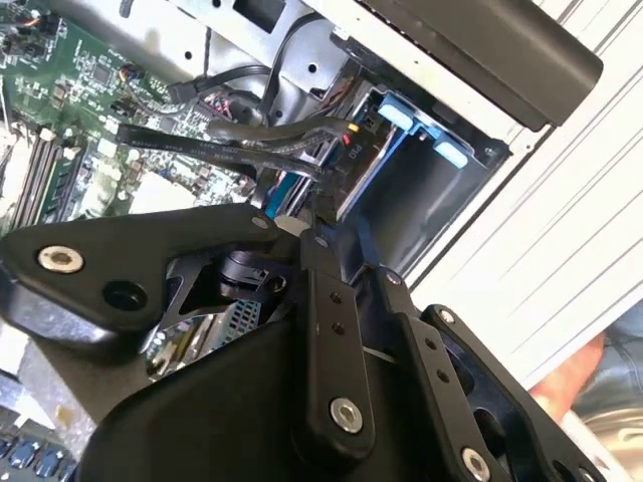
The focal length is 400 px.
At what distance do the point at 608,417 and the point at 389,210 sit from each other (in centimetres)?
61.7

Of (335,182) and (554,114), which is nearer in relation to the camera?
(554,114)

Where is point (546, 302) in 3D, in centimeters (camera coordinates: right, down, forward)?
(23.1, 6.4, 40.3)

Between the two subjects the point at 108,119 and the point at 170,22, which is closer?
the point at 170,22

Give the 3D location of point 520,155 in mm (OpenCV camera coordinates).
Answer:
(88, -37, 173)

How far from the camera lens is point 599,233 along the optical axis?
1.205 feet

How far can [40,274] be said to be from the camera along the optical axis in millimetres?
63

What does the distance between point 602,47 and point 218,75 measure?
291mm

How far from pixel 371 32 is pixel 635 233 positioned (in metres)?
0.354

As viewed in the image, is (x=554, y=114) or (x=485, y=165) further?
(x=485, y=165)

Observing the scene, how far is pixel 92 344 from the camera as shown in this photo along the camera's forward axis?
6.4cm

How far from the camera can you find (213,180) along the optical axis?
0.339 m

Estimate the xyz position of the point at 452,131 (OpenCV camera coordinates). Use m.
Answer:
(0.061, -0.051, 0.184)

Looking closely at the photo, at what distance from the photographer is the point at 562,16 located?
0.957 ft

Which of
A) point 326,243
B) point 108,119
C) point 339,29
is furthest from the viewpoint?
point 108,119

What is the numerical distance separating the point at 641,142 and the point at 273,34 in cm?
31.6

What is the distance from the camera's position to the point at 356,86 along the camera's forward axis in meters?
0.223

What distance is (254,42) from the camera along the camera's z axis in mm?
221

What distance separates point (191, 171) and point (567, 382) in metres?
0.564

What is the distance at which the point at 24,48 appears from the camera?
299 mm

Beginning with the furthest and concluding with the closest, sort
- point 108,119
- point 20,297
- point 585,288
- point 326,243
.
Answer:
point 585,288
point 108,119
point 326,243
point 20,297

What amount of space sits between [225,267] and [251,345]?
0.097ft

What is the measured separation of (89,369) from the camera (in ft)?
0.210
